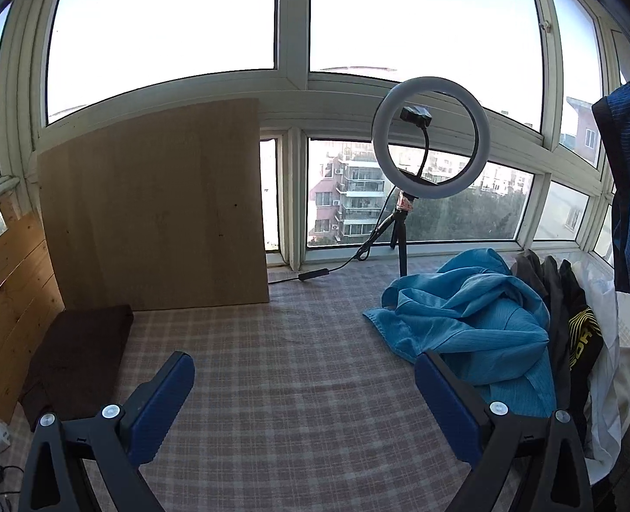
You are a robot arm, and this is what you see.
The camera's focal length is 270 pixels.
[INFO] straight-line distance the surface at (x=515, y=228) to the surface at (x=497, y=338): 783 mm
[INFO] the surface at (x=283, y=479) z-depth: 246 mm
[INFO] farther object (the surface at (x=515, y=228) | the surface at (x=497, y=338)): the surface at (x=515, y=228)
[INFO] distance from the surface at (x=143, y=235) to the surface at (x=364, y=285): 495 mm
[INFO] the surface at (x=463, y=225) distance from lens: 765 mm
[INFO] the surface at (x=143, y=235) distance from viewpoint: 450 mm
